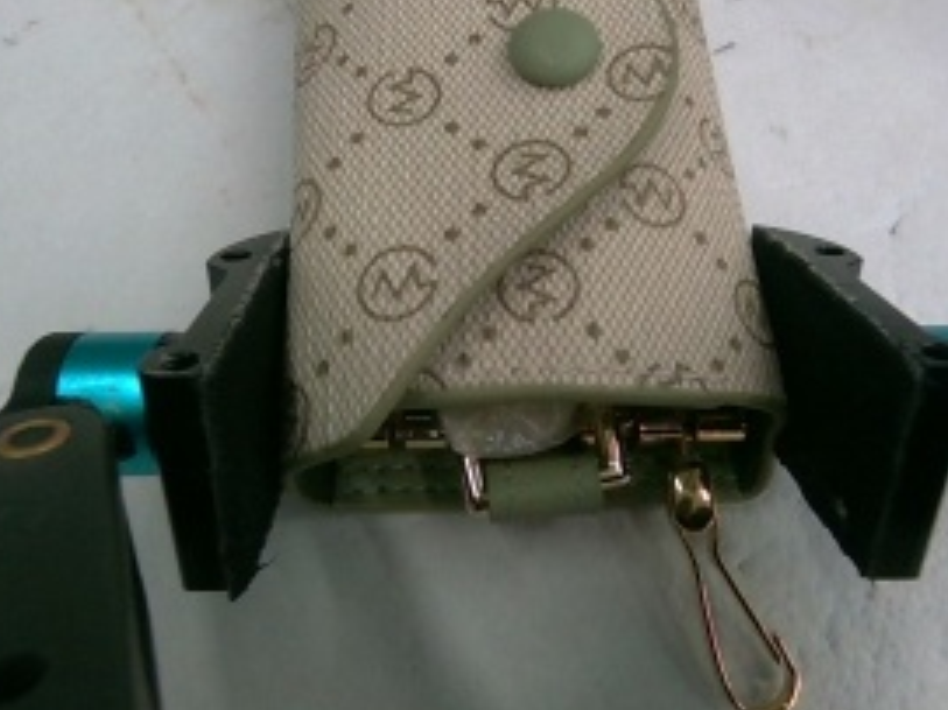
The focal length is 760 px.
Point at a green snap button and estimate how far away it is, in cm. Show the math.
Pixel: (554, 43)
Edge pixels: (508, 47), (599, 47)
Apparent span = 599 - 508 = 91 px
True span: about 1.1 cm
Depth = focal length * true span / apparent span = 760 * 1.1 / 91 = 9.2 cm
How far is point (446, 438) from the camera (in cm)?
8.3
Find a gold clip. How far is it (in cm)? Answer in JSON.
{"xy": [690, 494], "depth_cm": 8.3}
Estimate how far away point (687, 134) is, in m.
0.088
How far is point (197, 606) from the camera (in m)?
0.090
